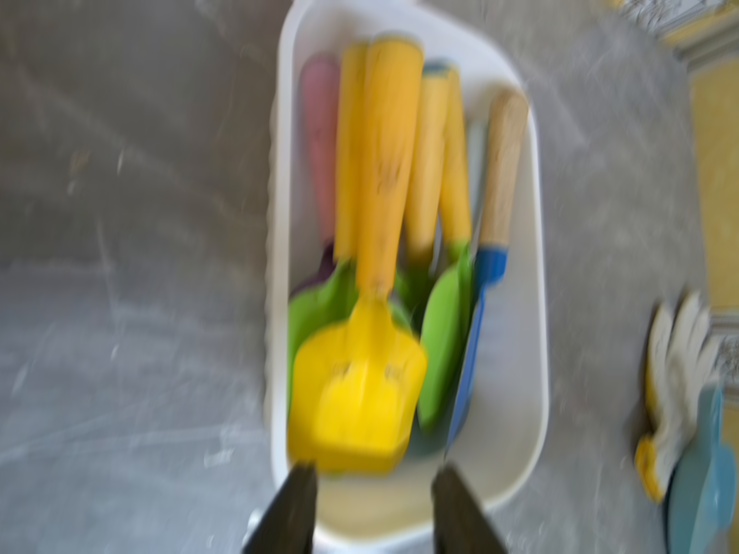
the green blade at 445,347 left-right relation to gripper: right
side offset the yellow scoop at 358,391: left by 0.4 centimetres
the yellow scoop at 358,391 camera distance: 16.8 centimetres
